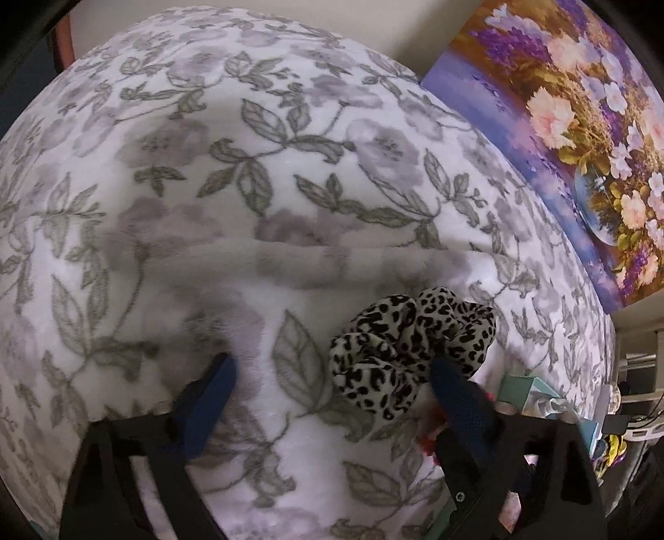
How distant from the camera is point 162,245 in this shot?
10.7 cm

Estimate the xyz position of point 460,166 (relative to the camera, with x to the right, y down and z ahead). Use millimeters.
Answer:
(125, -114, 204)

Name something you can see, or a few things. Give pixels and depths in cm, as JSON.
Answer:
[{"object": "leopard-print scrunchie", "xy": [411, 353], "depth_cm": 12.2}]

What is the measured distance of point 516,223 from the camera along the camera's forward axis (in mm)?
215

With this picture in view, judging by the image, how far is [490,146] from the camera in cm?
23.8

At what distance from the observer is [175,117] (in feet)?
0.44

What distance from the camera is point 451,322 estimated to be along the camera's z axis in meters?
0.11

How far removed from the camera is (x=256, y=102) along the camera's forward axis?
15.5 cm

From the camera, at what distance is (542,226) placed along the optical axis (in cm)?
23.9

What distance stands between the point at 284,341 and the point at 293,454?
63 mm

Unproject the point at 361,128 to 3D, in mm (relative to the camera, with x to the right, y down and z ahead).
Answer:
(24, -126, 177)

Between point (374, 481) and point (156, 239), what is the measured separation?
187 millimetres

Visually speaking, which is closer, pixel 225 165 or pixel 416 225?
pixel 225 165

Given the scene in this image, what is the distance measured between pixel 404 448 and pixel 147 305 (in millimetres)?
171

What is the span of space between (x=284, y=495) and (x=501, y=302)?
0.21 m

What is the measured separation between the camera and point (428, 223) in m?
0.17

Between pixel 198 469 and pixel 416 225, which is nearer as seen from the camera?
pixel 198 469
